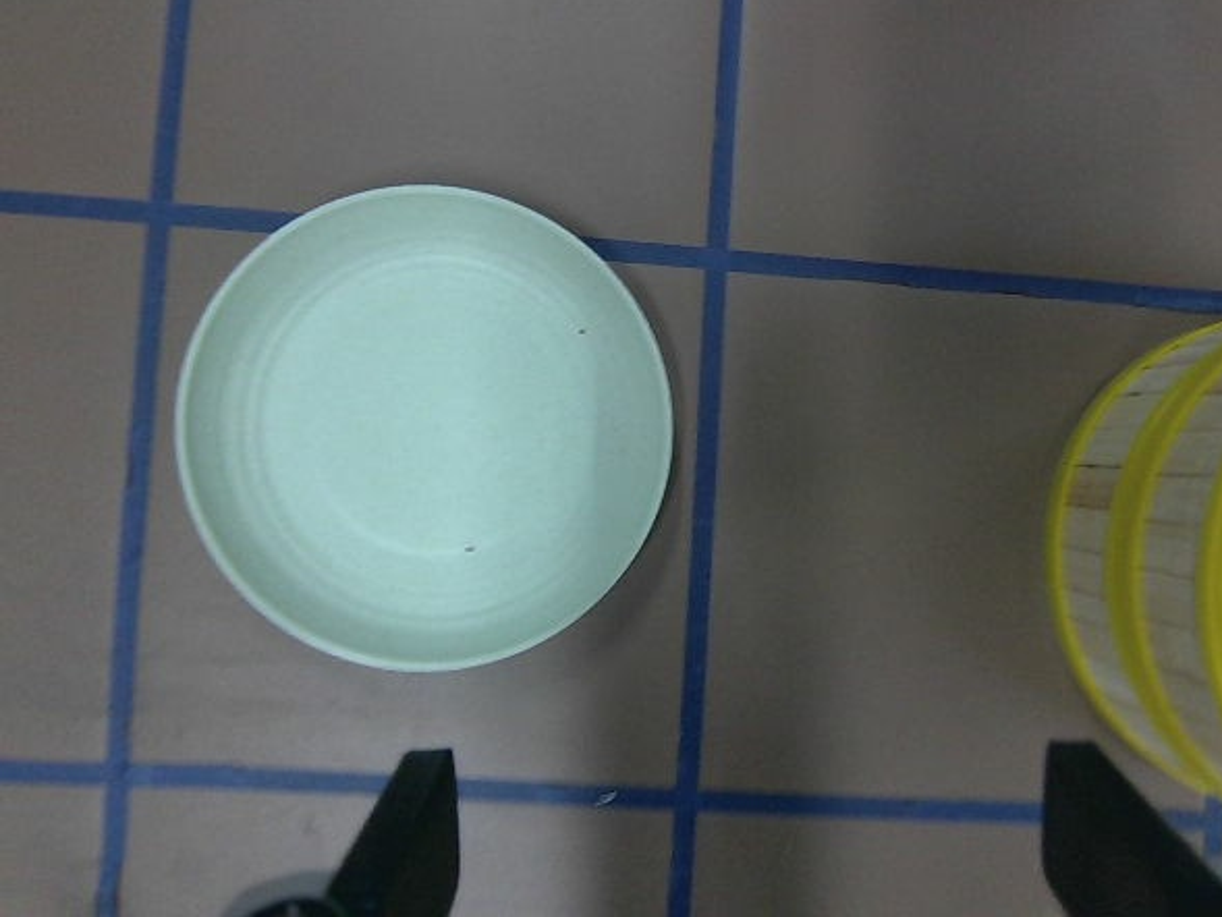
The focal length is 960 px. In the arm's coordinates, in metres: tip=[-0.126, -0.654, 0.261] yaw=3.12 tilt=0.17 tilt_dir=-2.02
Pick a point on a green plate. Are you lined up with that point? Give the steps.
Green plate: at (426, 413)
Spot straight below the gripper: (655, 584)
Gap right in the picture ≈ -0.099 m
Gap up in the picture ≈ 0.076 m
Picture right, in the arm's axes = (cos(yaw), sin(yaw)) = (cos(3.12), sin(3.12)) = (-1.000, 0.022)
Picture up, in the arm's axes = (-sin(yaw), cos(yaw)) = (-0.022, -1.000)
Move = gap right * picture right + gap up * picture up = -0.099 * (-1.000, 0.022) + 0.076 * (-0.022, -1.000) = (0.097, -0.078) m
Target = tip + move = (-0.126, -0.654) + (0.097, -0.078) = (-0.029, -0.732) m
Distance to move = sqrt(0.097^2 + (-0.078)^2) = 0.124 m
Lined up (within 0.02 m)? 0.124 >= 0.02, so no
